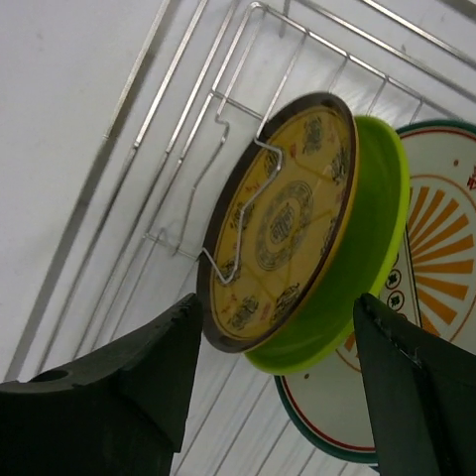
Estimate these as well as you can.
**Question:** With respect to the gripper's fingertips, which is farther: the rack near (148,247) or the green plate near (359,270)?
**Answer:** rack

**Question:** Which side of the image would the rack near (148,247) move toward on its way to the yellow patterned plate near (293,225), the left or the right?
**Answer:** right

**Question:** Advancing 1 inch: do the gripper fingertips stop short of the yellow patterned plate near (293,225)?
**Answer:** yes

